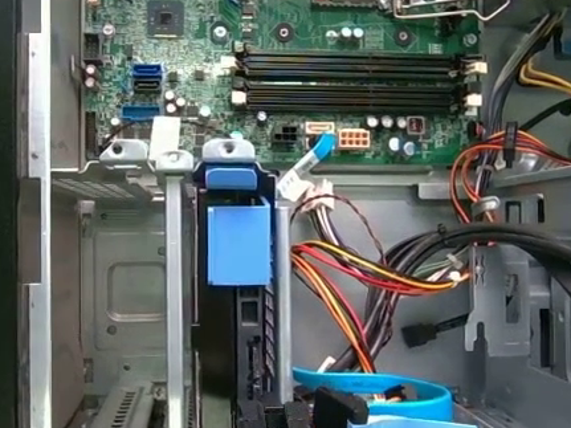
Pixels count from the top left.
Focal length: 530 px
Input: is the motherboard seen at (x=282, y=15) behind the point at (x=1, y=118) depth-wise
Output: yep
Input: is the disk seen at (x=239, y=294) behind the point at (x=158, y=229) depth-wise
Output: nope
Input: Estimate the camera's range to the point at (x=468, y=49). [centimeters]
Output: about 34.6 cm
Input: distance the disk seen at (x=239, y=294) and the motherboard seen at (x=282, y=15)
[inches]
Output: about 8.4 in
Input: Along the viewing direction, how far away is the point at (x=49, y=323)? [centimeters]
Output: about 15.5 cm
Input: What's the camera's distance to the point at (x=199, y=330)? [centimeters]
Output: about 17.6 cm
